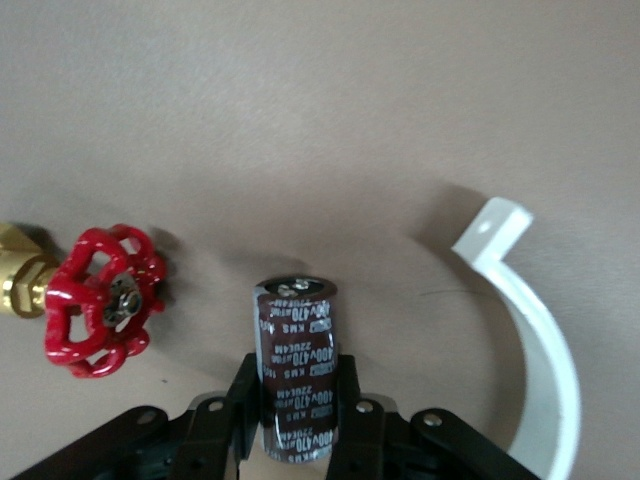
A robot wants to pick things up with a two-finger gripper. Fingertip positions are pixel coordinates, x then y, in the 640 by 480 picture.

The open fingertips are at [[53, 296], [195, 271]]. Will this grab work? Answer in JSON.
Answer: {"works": true}

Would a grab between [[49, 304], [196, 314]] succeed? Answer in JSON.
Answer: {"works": true}

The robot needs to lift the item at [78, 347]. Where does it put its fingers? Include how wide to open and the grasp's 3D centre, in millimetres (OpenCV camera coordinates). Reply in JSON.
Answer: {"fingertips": [[44, 273], [196, 302]], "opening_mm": 54, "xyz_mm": [-72, 16, 136]}

